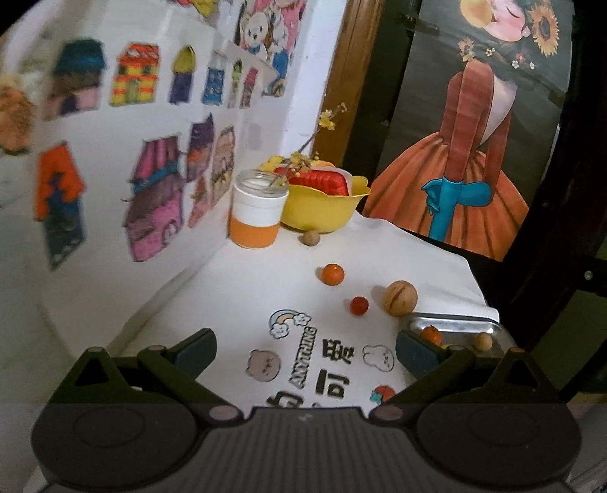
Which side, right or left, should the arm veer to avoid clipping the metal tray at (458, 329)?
Left
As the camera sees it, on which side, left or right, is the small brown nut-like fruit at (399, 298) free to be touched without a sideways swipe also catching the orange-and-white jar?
Right
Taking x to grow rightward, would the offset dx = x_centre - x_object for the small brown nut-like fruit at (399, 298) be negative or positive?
Negative
